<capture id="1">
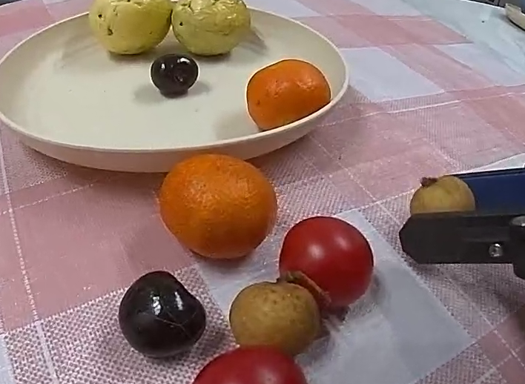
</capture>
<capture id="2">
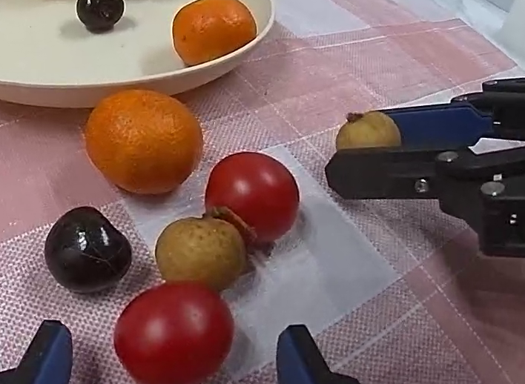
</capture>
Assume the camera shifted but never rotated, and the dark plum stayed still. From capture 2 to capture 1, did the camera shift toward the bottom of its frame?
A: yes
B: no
B
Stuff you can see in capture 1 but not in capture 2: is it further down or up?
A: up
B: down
A
